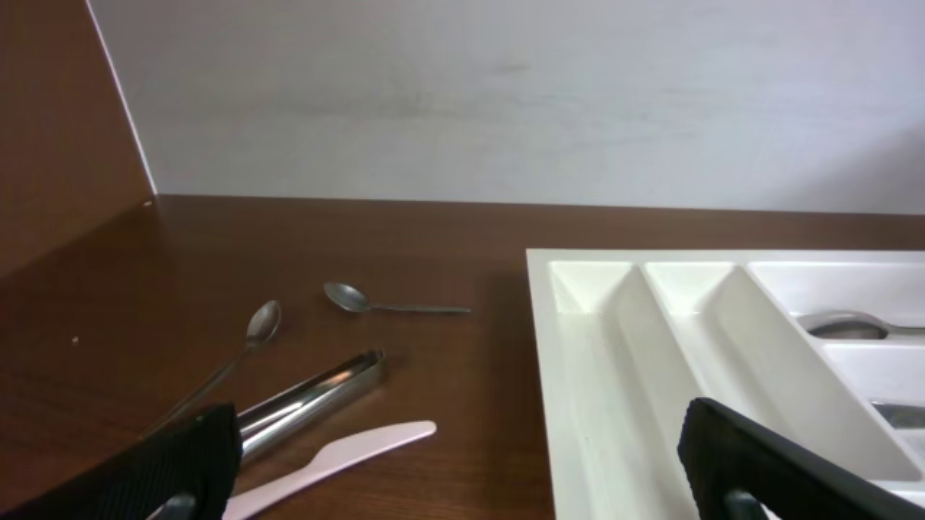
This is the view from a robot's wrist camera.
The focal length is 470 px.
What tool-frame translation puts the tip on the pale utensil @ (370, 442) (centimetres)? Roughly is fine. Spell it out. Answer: Six centimetres left, sixteen centimetres down, fourteen centimetres forward.
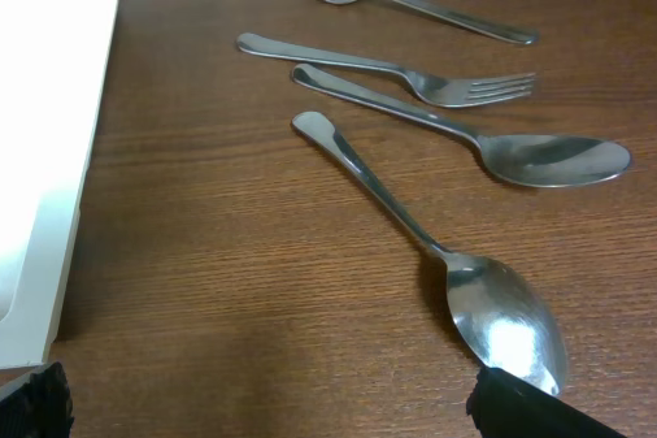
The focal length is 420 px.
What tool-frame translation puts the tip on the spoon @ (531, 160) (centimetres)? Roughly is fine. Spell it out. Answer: Fourteen centimetres right, one centimetre up, fourteen centimetres forward.
